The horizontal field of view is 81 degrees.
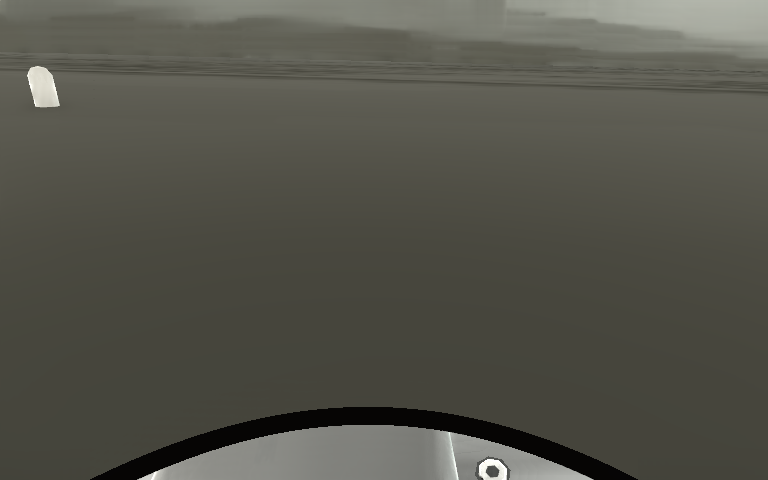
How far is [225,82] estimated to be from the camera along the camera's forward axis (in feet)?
0.68

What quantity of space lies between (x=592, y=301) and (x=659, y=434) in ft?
0.04

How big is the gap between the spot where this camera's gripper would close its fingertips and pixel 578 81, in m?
0.23

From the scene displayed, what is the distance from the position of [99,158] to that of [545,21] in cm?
106.6

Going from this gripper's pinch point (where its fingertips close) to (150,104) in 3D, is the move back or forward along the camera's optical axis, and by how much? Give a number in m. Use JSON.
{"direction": "back", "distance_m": 0.039}

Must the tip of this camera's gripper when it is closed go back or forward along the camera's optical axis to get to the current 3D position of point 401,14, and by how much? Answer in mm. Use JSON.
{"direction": "forward", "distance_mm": 780}

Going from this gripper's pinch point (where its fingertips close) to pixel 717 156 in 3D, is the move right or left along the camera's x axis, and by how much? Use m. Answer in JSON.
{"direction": "right", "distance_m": 0.058}

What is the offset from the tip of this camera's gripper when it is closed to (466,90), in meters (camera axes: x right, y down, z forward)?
(0.042, -0.075, 0.037)

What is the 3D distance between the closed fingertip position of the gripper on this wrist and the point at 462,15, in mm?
934

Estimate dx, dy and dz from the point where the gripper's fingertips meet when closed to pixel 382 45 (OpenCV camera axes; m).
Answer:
(0.003, -0.426, 0.802)

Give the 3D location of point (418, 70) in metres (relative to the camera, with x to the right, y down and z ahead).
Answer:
(0.034, -0.165, 0.437)

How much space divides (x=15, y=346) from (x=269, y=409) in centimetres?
1.4

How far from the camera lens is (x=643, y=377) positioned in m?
0.02

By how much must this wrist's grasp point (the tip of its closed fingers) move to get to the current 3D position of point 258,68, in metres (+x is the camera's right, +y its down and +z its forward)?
(-0.102, -0.157, 0.228)

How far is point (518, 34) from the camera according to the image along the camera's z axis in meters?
0.96

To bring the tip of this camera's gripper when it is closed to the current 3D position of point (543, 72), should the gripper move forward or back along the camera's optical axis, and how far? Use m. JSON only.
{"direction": "forward", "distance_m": 0.315}

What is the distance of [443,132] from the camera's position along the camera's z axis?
8.6cm

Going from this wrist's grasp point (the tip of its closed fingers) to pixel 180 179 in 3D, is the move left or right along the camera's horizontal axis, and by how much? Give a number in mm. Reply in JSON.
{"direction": "left", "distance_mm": 17}

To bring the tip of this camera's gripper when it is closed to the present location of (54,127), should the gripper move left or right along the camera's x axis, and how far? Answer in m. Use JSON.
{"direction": "left", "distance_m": 0.054}

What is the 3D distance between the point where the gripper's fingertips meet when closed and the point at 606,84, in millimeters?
208
